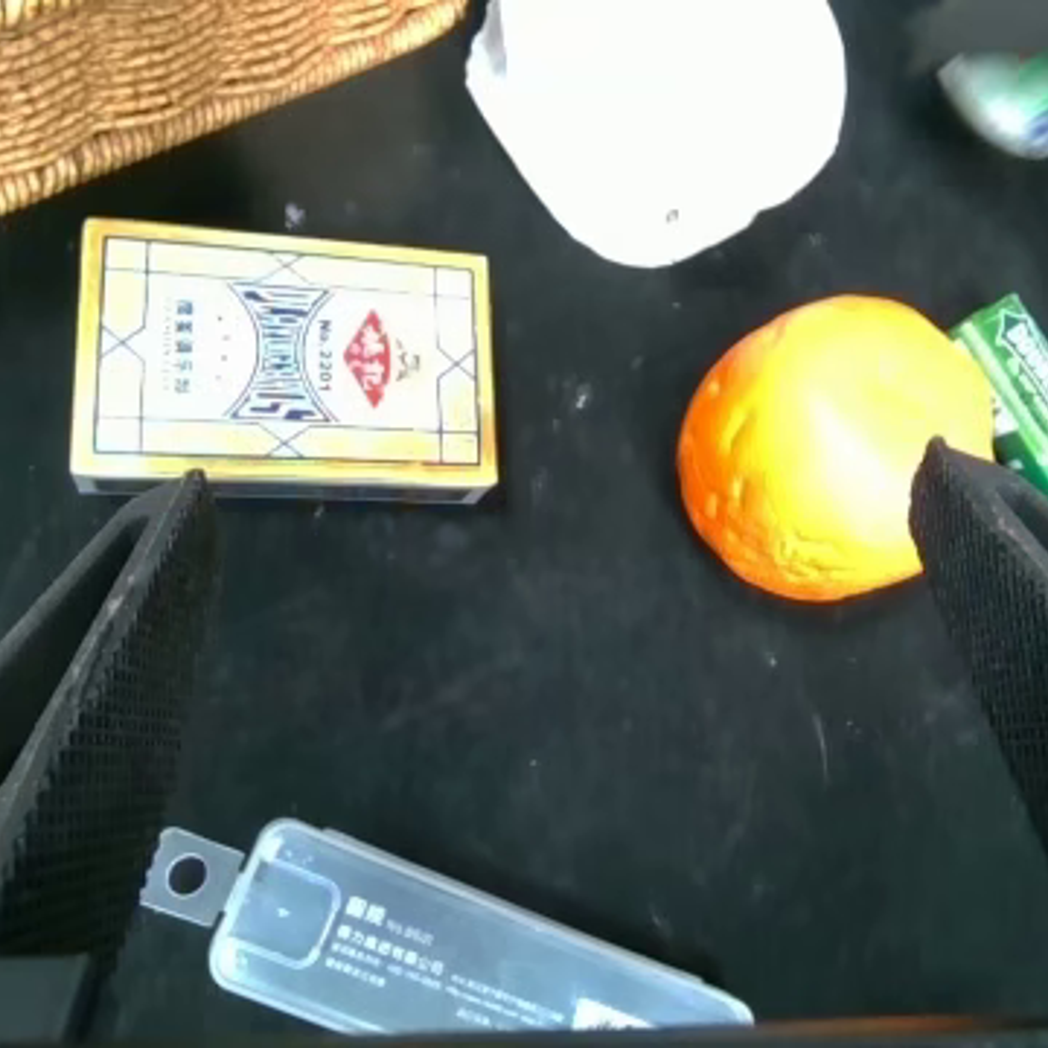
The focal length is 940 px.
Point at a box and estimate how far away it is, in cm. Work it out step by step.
Location: (283, 353)
Edge pixels: (77, 354), (490, 367)
Apparent size = sqrt((490 - 77)^2 + (367 - 354)^2) = 413 px
Physical size ≈ 9.4 cm
Distance = focal length * physical size / apparent size = 940 * 9.4 / 413 = 21.4 cm
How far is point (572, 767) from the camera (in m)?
0.232
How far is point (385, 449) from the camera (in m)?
0.220
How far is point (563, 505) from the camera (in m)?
0.248
